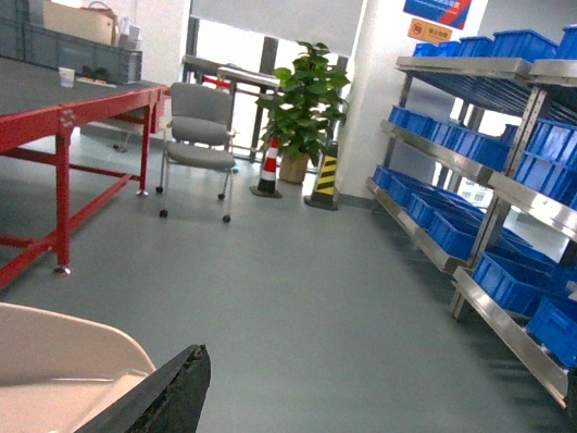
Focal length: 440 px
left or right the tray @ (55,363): left
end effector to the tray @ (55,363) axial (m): 0.117
